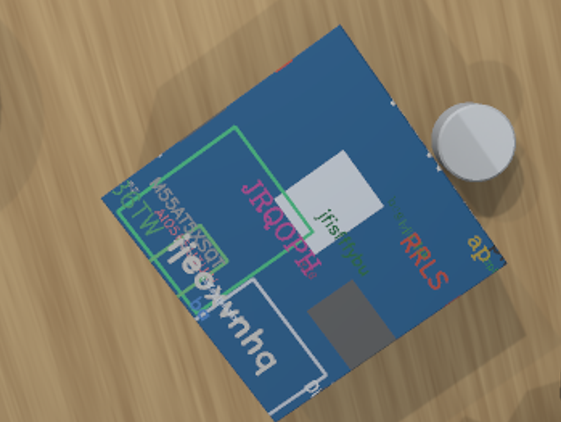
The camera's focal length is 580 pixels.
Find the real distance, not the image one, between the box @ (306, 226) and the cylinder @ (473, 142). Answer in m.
Somewhere around 0.092 m.
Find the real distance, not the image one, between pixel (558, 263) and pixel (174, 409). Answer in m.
Somewhere around 0.226 m.
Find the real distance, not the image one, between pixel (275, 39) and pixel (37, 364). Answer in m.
Somewhere around 0.219 m.
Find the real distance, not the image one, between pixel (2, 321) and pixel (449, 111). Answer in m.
Somewhere around 0.264 m.
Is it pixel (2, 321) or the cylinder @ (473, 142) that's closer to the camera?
That's the cylinder @ (473, 142).
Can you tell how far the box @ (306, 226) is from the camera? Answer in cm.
Close to 26.6 cm.
